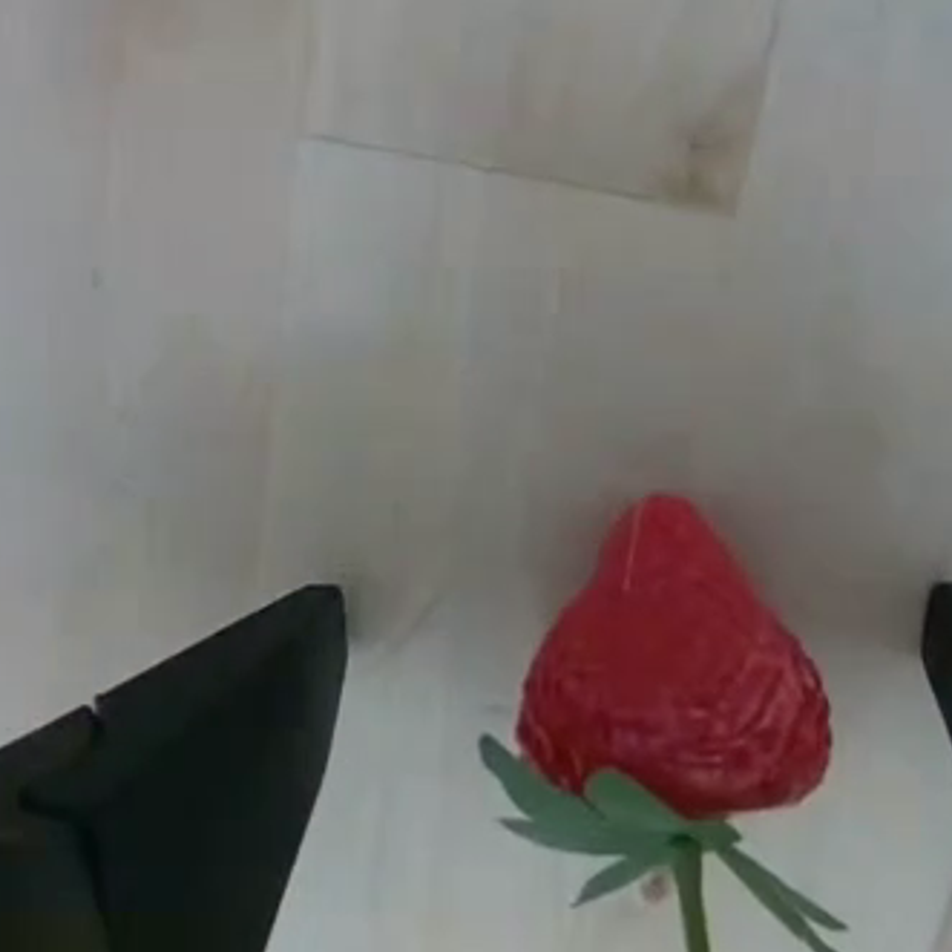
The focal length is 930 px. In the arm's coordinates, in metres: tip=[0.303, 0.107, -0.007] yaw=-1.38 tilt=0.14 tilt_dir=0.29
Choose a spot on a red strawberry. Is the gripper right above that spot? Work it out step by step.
Red strawberry: at (677, 697)
Spot straight below the gripper: (645, 633)
Gap right in the image ≈ 0.001 m
Gap up in the image ≈ 0.005 m, after correcting for the viewing angle (in raw pixels, the point is below the landing spot)
Image right, in the arm's axes = (cos(yaw), sin(yaw)) = (cos(-1.38), sin(-1.38)) = (0.190, -0.982)
Image up, in the arm's axes = (-sin(yaw), cos(yaw)) = (0.982, 0.190)
Move = gap right · image right + gap up · image up = 0.001 · (0.190, -0.982) + 0.005 · (0.982, 0.190) = (0.005, 0.000) m
Goal = tip + move = (0.303, 0.107) + (0.005, 0.000) = (0.308, 0.107) m
Distance to move = √(0.005² + 0.000²) = 0.005 m
Lined up (within 0.02 m)? 0.005 < 0.02, so yes
